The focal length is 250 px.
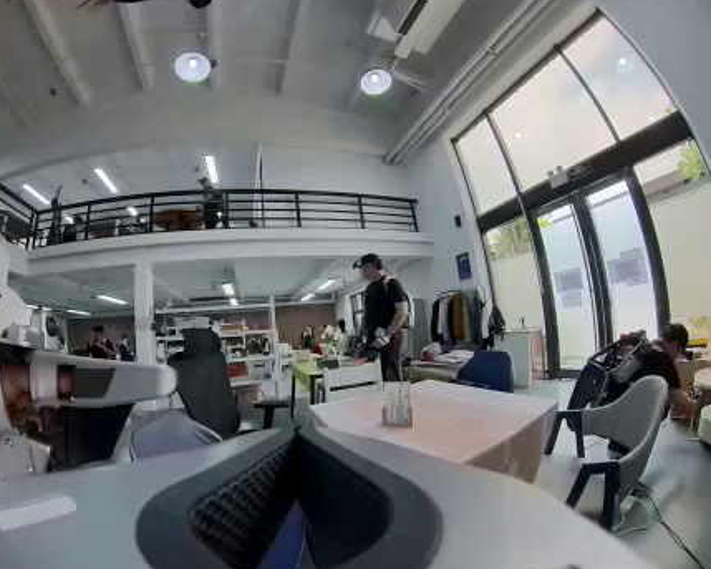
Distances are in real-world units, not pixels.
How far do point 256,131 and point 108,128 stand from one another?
3.100 m

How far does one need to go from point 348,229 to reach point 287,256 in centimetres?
119.7

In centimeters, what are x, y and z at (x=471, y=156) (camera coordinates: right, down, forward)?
(222.5, -237.1, 446.3)

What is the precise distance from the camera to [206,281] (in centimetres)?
512.5

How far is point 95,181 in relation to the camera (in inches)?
169.37

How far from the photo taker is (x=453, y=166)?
457.5cm

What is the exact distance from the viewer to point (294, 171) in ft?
15.475

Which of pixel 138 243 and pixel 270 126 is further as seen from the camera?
pixel 270 126

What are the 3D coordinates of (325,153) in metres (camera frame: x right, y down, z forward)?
(-0.551, -2.816, 5.106)

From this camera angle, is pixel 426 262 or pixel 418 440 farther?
pixel 426 262

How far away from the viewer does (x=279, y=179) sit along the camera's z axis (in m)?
4.564

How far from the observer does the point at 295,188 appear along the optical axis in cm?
463.4

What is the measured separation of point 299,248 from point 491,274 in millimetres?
3308

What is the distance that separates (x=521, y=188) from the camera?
11.981 feet

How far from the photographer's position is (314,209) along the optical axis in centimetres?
457.4

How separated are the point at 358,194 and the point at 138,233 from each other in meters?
4.224

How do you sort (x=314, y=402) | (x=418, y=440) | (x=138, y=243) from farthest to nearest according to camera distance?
(x=138, y=243) → (x=314, y=402) → (x=418, y=440)

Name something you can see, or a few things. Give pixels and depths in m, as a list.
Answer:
- holder (396, 403): 0.794 m
